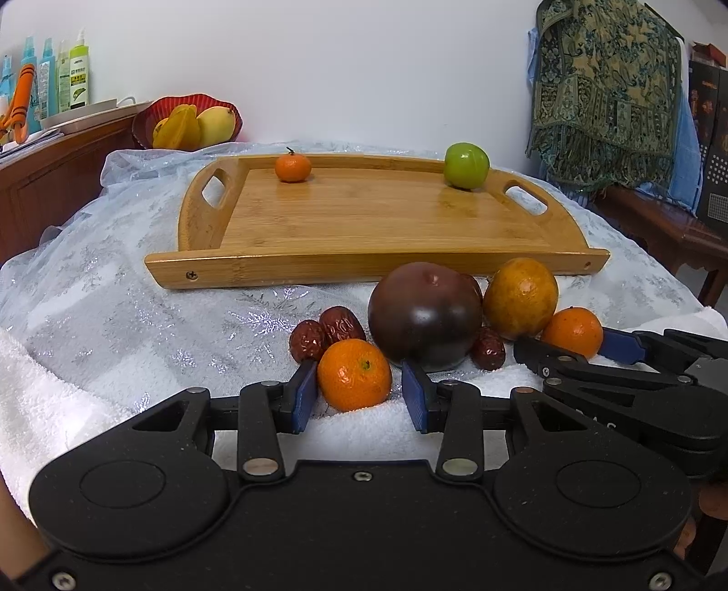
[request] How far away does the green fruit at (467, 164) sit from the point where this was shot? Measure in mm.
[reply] In camera coordinates, the green fruit at (467, 164) has a depth of 371 mm.
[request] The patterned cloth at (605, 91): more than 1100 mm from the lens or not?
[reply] no
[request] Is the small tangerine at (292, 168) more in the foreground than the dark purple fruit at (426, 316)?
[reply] no
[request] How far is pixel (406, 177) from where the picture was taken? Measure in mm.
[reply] The camera is separated from pixel (406, 177) by 415 mm.
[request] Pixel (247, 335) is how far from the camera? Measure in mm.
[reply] Seen from the camera, pixel (247, 335) lies at a depth of 188 mm.
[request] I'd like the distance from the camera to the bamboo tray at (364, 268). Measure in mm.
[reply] From the lens, the bamboo tray at (364, 268) is about 221 mm away.
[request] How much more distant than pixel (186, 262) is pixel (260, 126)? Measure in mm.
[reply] The offset in depth of pixel (260, 126) relative to pixel (186, 262) is 497 mm.
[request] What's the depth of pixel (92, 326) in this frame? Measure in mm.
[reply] The z-distance from the camera to pixel (92, 326) is 175 mm.
